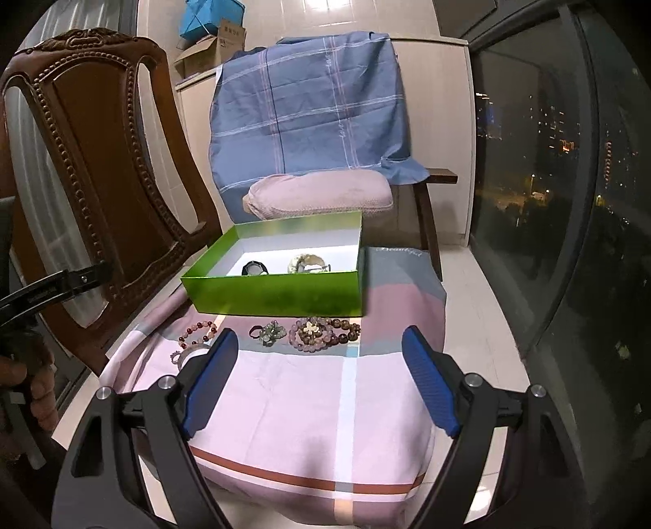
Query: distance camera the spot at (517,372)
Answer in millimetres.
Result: 567 millimetres.
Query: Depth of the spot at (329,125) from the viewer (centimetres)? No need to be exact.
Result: 101 centimetres.
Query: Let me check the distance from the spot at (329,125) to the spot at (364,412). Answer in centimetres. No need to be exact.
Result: 111 centimetres.
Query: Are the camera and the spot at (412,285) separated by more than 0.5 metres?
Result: No.
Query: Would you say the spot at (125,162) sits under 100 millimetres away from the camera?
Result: No.
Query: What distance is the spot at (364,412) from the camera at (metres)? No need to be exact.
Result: 0.21 metres.
